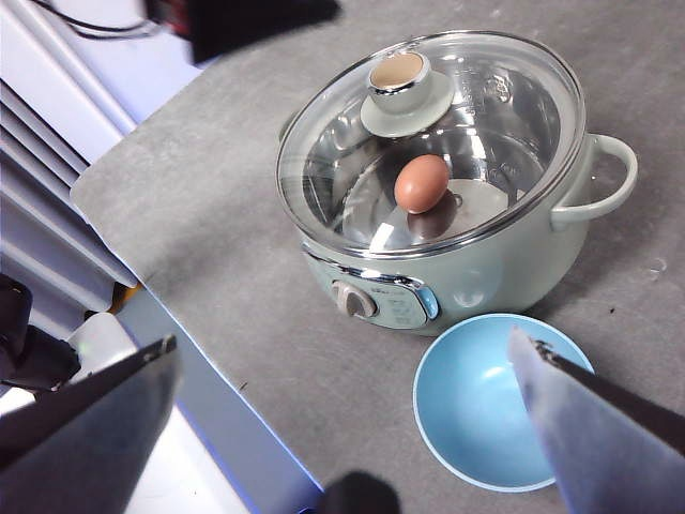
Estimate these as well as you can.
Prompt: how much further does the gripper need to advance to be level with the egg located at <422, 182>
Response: 29.7 cm.

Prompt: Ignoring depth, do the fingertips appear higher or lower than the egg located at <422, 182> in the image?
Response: Lower.

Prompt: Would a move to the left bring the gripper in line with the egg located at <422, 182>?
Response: No.

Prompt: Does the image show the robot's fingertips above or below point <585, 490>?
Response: Above.

